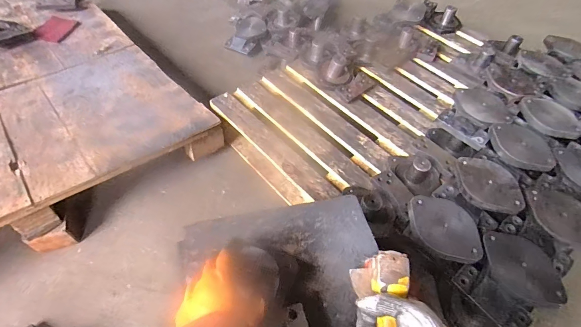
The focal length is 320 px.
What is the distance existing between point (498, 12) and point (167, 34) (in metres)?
1.96

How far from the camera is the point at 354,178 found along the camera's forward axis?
0.91 m

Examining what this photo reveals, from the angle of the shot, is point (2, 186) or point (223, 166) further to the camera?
point (223, 166)

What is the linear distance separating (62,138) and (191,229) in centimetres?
58.7

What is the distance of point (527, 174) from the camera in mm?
844

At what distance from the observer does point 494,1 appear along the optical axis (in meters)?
1.97

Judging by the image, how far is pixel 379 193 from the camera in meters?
0.83

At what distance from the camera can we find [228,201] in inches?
39.61

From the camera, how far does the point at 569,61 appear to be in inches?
44.53

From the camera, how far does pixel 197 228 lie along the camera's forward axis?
62.1 cm

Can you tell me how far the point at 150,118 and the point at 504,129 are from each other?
3.429 ft

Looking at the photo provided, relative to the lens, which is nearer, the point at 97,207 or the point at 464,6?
the point at 97,207

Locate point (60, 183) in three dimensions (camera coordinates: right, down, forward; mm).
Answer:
(-568, 50, 788)

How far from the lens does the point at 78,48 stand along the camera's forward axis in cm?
125.5

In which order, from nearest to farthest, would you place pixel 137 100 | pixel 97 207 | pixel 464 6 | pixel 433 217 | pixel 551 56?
pixel 433 217 → pixel 97 207 → pixel 137 100 → pixel 551 56 → pixel 464 6

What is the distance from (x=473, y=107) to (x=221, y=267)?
0.86 meters

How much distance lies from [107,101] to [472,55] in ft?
4.46

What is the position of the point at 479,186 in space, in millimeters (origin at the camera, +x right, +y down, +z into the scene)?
(450, 55, 760)

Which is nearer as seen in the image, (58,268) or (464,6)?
(58,268)

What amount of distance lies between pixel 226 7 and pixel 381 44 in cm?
87.4

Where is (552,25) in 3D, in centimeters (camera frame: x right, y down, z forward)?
(154.3, -81.3, 188.1)

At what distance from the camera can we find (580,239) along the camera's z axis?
712 mm

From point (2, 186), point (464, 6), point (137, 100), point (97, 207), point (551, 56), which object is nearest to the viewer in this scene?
point (2, 186)
